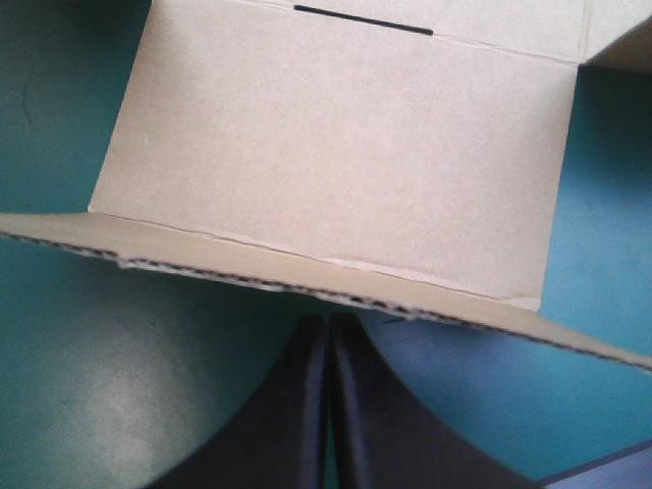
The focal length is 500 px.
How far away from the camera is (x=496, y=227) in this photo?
0.199 m

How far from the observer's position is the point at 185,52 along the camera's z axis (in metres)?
0.212

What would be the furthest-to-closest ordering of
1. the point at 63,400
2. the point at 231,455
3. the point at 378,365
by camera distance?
the point at 63,400, the point at 378,365, the point at 231,455

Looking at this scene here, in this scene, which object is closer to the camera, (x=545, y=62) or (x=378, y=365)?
(x=378, y=365)

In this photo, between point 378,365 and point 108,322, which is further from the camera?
point 108,322

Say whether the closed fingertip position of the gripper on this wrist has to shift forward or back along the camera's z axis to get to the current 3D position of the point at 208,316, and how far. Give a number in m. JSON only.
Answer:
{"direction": "forward", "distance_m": 0.074}

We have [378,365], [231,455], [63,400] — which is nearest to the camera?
[231,455]

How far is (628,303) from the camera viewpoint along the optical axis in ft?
0.629

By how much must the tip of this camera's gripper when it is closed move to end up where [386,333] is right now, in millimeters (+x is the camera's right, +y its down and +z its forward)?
(23, 12, 72)

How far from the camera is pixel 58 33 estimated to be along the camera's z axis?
0.713ft

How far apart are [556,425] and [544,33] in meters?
0.156

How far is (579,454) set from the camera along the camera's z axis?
0.182m

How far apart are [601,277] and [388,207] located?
0.085 metres

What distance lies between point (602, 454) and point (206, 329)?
15.1 centimetres

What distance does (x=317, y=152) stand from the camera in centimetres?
20.3

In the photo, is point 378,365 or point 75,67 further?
point 75,67

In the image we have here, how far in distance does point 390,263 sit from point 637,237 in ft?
0.312

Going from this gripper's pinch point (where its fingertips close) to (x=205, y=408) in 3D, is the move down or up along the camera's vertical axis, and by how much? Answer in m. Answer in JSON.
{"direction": "down", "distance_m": 0.038}

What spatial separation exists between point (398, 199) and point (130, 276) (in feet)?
0.359

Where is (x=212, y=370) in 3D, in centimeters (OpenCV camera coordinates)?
(-4.1, 5.7, 19.0)

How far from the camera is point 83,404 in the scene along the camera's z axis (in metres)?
0.189

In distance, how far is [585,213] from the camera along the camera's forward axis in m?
0.198

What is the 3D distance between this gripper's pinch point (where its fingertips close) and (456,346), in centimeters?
8.7

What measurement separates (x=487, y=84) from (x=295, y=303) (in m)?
0.120

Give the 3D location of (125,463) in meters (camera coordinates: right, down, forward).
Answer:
(-0.071, 0.089, 0.185)

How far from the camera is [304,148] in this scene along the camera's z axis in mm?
204

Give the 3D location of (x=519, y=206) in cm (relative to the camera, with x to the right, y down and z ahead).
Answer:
(7.8, -0.5, 20.1)
